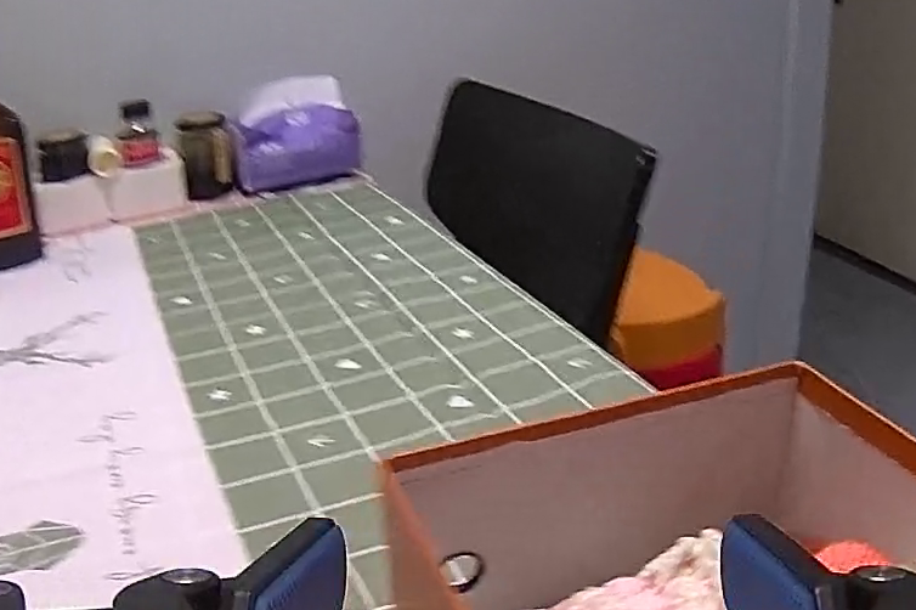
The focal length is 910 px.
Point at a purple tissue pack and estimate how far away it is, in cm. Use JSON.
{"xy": [299, 140], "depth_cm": 105.8}
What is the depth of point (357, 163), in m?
1.11
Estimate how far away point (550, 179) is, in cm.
85.1
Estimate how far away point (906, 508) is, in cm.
37.5
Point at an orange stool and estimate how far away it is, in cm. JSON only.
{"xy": [669, 310], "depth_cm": 118.0}
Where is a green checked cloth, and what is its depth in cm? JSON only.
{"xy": [335, 334], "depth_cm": 72.1}
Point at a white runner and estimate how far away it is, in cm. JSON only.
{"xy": [7, 407], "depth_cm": 60.2}
